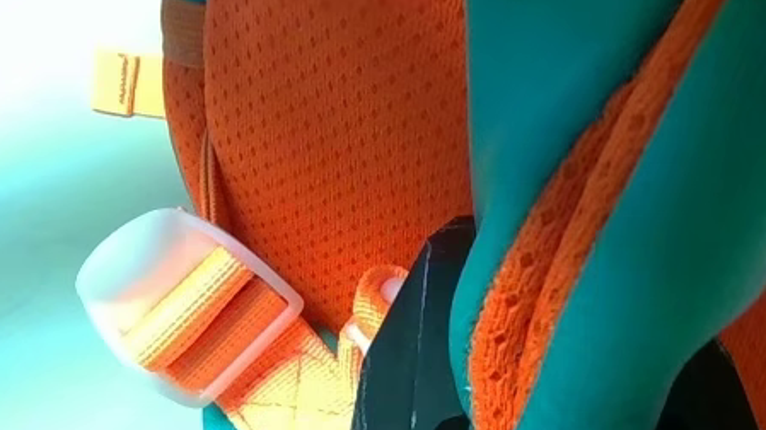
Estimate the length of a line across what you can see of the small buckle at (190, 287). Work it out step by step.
Physical size ≈ 2.8 cm
Edge pixels: (120, 358), (237, 241)
Apparent size = √((237 - 120)² + (358 - 241)²) = 165 px
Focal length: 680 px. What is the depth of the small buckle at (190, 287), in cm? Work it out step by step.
Distance = focal length · physical size / apparent size = 680 · 2.8 / 165 = 11.5 cm
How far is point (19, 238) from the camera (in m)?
0.23
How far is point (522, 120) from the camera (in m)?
0.07
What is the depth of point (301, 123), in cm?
12.1
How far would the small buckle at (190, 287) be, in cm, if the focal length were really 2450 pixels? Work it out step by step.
Distance = focal length · physical size / apparent size = 2450 · 2.8 / 165 = 41.6 cm
